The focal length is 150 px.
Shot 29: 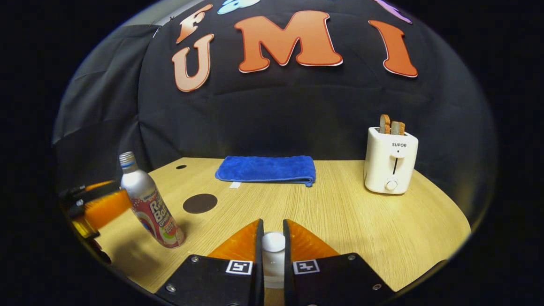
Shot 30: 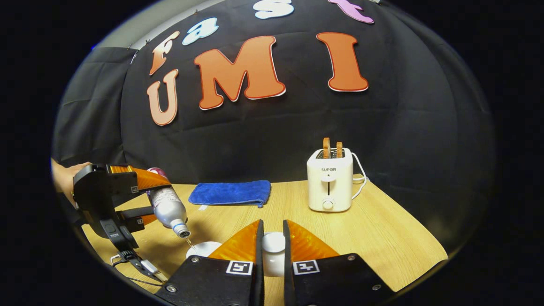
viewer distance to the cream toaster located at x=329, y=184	329 millimeters
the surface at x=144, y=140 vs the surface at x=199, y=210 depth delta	215 millimeters
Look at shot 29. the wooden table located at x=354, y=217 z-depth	233 millimeters
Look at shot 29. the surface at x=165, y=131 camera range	690 millimeters
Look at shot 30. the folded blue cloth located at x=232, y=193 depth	533 millimeters
